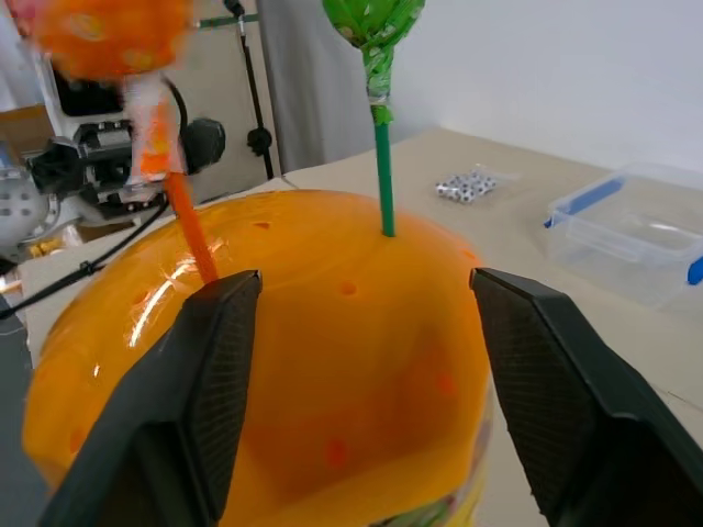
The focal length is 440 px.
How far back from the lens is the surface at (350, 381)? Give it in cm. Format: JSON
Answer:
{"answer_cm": 10.4}
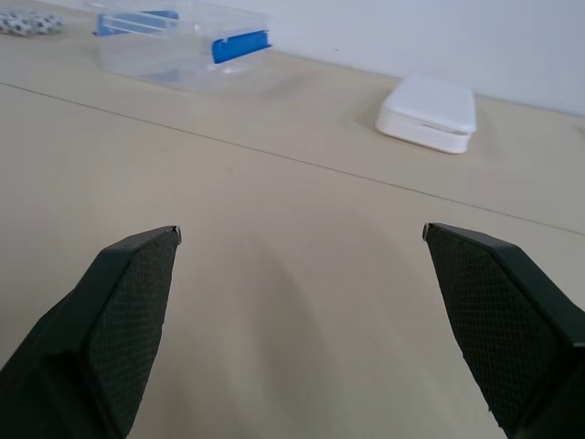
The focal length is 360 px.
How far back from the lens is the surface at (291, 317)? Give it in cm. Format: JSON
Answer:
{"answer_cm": 15.2}
